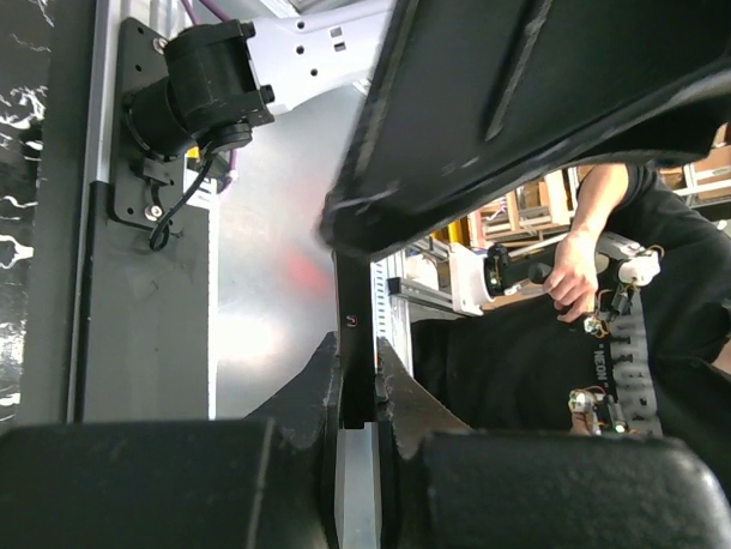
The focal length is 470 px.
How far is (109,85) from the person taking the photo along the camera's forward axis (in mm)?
413

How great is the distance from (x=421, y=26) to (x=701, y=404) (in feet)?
2.96

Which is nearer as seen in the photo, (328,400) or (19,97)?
(328,400)

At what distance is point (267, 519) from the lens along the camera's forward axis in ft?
0.12

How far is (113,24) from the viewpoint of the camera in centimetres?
42.7

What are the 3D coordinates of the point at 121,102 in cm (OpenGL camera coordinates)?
(-21.6, 15.2, -41.2)

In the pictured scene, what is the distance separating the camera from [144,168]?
0.42 meters

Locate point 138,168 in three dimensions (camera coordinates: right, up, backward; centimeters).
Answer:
(-20.4, 9.5, -41.9)

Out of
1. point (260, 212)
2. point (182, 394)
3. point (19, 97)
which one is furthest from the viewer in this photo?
point (260, 212)

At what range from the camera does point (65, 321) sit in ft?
1.18

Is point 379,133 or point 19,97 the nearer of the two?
point 379,133

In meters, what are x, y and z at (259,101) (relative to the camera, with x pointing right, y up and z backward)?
(-0.080, 0.131, -0.354)

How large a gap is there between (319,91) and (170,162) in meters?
0.17

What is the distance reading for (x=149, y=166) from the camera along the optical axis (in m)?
0.42

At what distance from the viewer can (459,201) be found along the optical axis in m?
0.09

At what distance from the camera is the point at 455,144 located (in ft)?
0.29

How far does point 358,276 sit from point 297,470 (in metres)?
0.06

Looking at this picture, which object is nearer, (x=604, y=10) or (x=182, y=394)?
(x=604, y=10)

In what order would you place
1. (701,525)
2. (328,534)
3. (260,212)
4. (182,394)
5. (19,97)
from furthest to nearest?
(260,212)
(182,394)
(19,97)
(328,534)
(701,525)

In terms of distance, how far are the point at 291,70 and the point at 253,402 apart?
342 millimetres

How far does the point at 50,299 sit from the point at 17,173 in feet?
0.32

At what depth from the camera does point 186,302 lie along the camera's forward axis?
452 millimetres

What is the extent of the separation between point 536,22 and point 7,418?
0.39 metres
